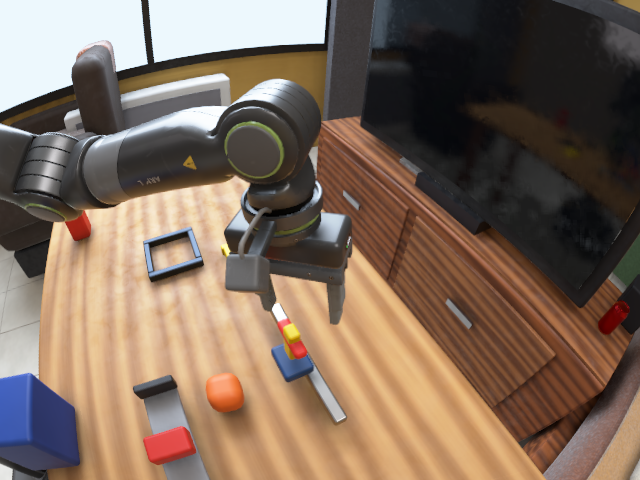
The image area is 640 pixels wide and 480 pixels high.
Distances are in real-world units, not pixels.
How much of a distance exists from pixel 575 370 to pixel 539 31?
977 mm

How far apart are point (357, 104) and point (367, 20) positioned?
67.7 centimetres

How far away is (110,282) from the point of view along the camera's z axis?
583 mm

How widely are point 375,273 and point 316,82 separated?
6.844 feet

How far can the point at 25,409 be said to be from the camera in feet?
0.85

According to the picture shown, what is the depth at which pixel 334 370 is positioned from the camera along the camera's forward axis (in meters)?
0.49

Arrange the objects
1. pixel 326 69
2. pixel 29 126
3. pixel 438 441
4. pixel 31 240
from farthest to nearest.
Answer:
pixel 326 69, pixel 29 126, pixel 31 240, pixel 438 441

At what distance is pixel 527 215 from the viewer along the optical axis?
2.871ft

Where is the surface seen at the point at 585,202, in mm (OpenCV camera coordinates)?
(710, -100, 684)

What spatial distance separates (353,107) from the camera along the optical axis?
2444mm

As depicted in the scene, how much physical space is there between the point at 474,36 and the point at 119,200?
41.11 inches

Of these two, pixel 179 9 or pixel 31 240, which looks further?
pixel 179 9

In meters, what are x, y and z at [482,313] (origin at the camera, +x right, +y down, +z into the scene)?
(0.575, 0.260, 1.057)

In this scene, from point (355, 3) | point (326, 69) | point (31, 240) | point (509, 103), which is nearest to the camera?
point (509, 103)

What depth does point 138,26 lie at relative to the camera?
1446 millimetres

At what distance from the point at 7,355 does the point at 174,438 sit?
5.411 feet

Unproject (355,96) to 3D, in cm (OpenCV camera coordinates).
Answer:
(27.4, -110.6, 238.4)

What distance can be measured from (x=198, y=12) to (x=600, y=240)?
7.251 ft

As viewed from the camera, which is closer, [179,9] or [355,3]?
[179,9]

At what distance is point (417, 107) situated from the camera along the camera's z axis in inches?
45.50

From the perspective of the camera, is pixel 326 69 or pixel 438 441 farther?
pixel 326 69

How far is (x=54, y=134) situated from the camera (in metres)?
0.28

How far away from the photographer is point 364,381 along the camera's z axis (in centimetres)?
48.2
